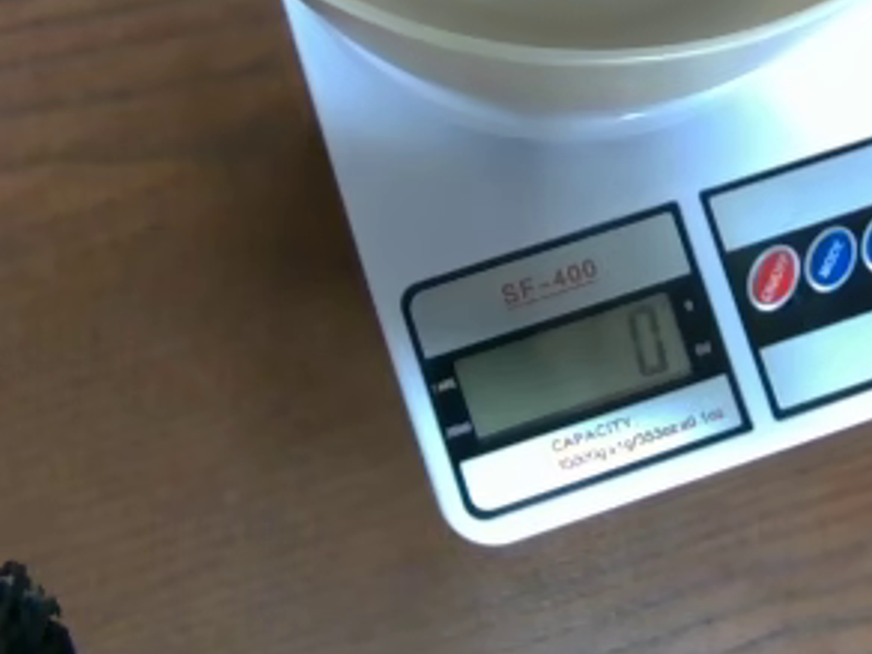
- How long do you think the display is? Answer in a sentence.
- Taking its longest dimension, the display measures about 5.1cm.
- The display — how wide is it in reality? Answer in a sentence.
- The estimated width of the display is 2.0cm.
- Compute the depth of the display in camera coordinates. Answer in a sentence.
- Relative to the camera, the display sits at a depth of 22.2cm.
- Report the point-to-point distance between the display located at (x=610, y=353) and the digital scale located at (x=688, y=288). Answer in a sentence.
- The distance of the display located at (x=610, y=353) from the digital scale located at (x=688, y=288) is about 2.4cm.
